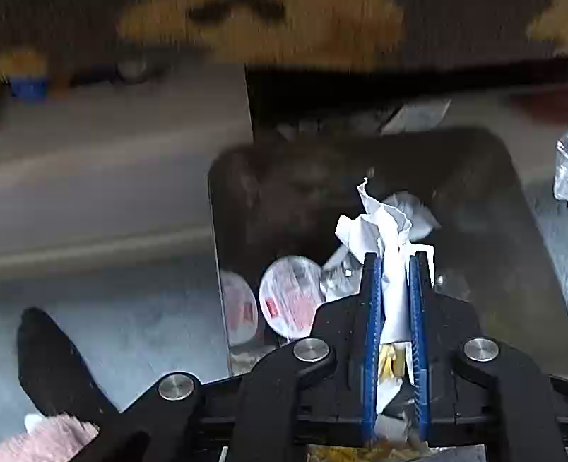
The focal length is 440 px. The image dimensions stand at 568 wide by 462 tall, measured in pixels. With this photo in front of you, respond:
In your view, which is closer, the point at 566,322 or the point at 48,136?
the point at 566,322

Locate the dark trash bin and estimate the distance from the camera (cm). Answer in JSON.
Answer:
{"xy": [528, 224], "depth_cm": 24.0}

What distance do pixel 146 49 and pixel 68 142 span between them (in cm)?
13.4

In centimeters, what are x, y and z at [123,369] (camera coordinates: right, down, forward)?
(-18.0, 15.2, 43.5)

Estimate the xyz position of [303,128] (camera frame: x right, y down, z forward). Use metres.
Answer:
(0.013, -0.072, 0.305)

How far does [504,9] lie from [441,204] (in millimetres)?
184

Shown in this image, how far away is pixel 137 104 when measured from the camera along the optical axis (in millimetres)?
280

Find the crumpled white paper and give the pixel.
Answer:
(386, 228)

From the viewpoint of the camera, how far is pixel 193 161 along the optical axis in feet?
1.00

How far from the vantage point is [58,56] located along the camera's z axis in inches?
6.41

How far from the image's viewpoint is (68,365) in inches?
16.47

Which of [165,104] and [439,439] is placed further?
[165,104]

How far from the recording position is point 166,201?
35.9 cm

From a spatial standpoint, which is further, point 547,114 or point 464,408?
point 547,114

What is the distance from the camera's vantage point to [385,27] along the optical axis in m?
0.18

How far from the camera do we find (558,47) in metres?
0.21

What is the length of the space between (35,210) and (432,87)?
341 millimetres

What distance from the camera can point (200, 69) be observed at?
0.29 m

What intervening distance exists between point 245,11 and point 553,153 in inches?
18.41
